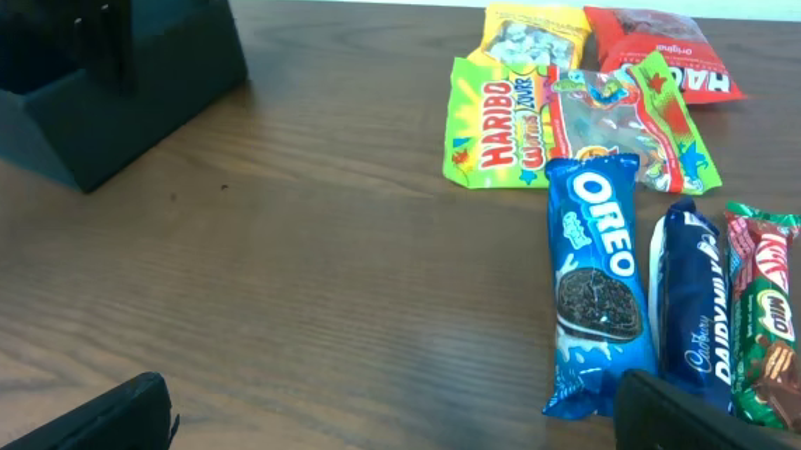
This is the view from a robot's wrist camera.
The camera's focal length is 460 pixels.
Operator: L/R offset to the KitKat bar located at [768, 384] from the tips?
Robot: Right: 17.5 cm.
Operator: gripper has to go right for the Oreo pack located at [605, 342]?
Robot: Yep.
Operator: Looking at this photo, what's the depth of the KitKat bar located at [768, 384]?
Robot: 20.6 cm.
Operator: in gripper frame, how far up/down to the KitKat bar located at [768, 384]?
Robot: Down: 7.5 cm.
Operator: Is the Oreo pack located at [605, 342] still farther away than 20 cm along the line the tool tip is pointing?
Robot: Nope.
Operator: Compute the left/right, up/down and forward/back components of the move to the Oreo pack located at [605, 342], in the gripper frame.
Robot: Right: 9.5 cm; down: 5.1 cm; forward: 8.9 cm.
